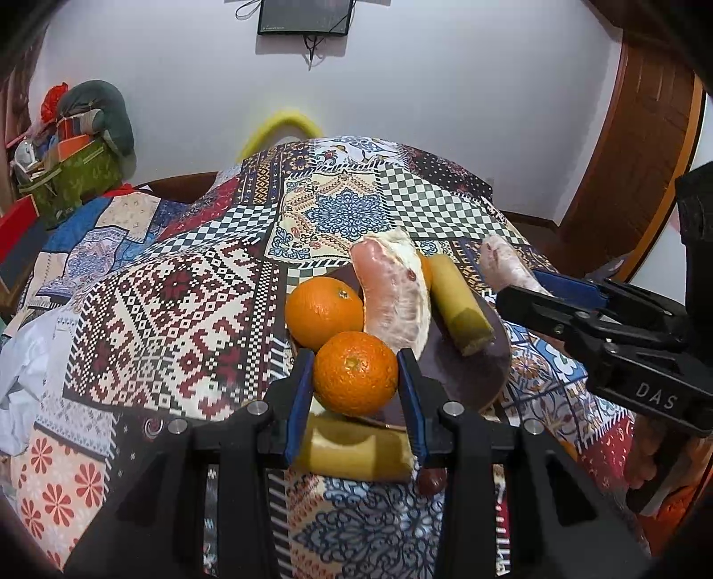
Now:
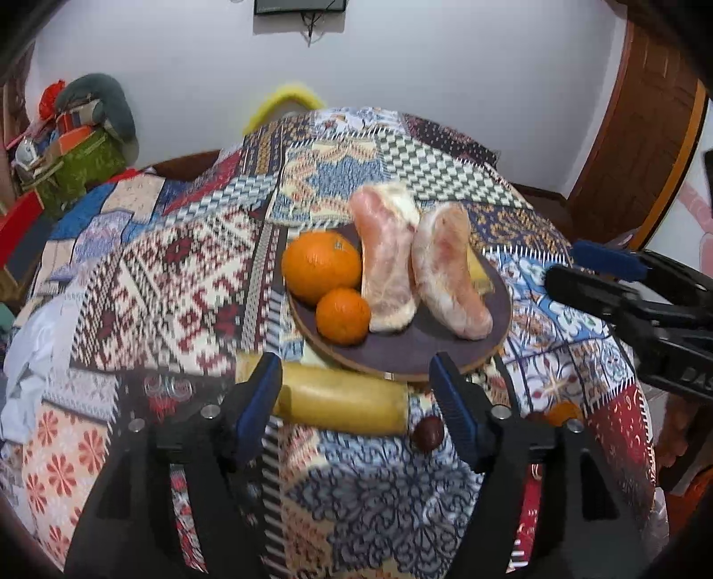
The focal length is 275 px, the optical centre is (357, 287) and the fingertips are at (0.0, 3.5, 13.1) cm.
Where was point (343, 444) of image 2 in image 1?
[349, 490]
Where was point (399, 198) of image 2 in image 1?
[400, 245]
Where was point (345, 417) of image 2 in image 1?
[350, 464]
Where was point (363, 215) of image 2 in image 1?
[364, 262]
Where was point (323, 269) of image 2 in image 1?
[327, 318]
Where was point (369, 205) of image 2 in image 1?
[370, 252]
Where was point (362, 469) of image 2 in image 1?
[368, 513]
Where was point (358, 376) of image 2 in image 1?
[362, 425]
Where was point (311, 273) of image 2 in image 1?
[315, 322]
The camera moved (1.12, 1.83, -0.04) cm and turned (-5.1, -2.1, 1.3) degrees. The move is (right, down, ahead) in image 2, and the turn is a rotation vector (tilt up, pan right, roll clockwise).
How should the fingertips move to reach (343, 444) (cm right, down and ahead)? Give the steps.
Match in image 1: (349, 490)
Lens distortion: significant, but it mostly cancels in the depth
With the camera's turn undone = (349, 490) rotated by (5.1, 2.1, -1.3) degrees = (363, 454)
Parallax in x = 363 - 343 = 20 px
Pixels from centre = 363 - 357 = 6 px
Depth = (focal length * move right - pixels from centre * move ahead) / parallax = (275 * 1.12 - 6 * (-0.04)) / 20 = (308 - (-0.24)) / 20 = 308.24 / 20 = 15.4 cm
Right of the camera ≈ -0.8 cm
Down from the camera ≈ 10.0 cm
From the fingertips = (right, down, depth) - fingertips = (-0.8, 10.0, 15.4) - (0.0, 3.5, 13.1) = (-0.8, 6.5, 2.3) cm
If I closed now, would that point be between the fingertips? no
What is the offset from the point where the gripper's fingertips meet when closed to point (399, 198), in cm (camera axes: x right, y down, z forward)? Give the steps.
Match in image 1: (400, 245)
Lens distortion: too large to triangulate
Depth ≈ 20.8 cm
Right of the camera ≈ 3.4 cm
Down from the camera ≈ -7.0 cm
From the fingertips = (right, down, depth) - fingertips = (3.4, -7.0, 20.8) - (0.0, 3.5, 13.1) = (3.4, -10.5, 7.7) cm
If I closed now, would that point be between the fingertips? no
